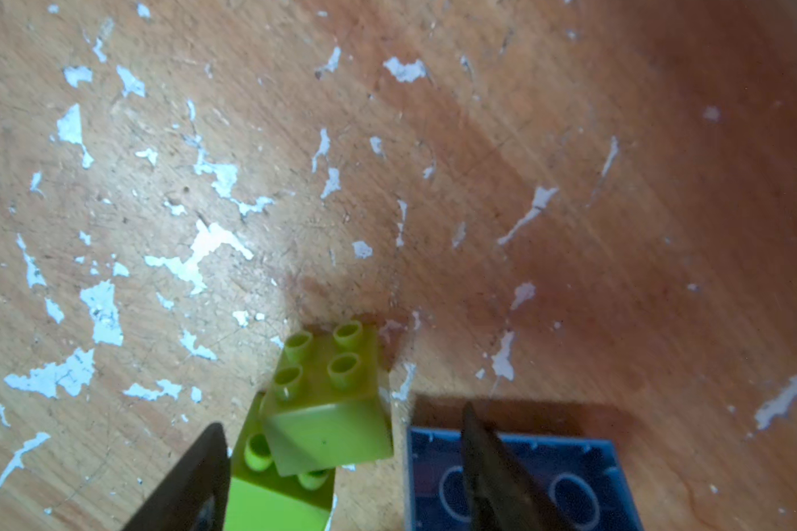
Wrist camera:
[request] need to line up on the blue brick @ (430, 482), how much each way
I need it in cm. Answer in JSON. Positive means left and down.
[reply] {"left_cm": -2.5, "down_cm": 2.9}
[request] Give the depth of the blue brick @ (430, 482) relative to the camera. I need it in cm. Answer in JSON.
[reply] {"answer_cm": 11.6}
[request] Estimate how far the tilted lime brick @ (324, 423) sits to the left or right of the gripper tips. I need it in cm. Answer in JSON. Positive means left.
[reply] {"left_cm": 0.6}
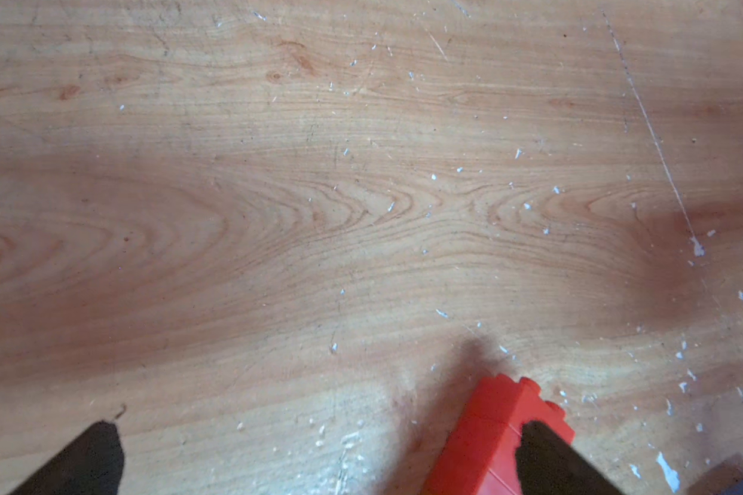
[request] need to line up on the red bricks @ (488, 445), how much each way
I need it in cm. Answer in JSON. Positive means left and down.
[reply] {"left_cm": -7.3, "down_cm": 7.2}
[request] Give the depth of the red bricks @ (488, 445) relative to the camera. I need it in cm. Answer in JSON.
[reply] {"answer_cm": 17.1}
